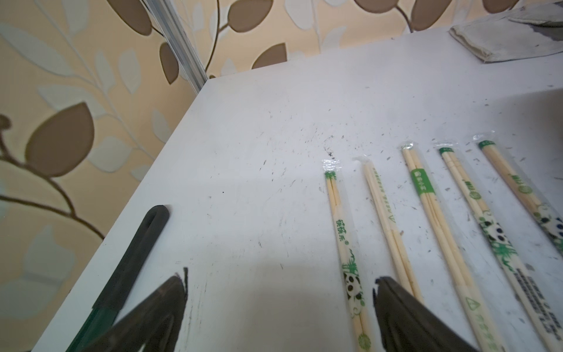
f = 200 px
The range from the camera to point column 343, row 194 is 21 cm.
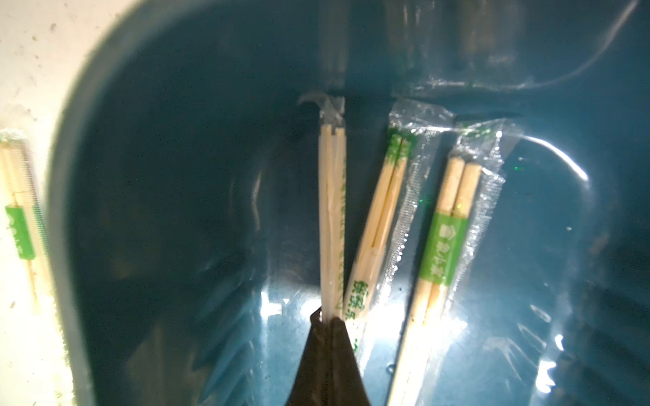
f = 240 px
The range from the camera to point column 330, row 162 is 9 cm.
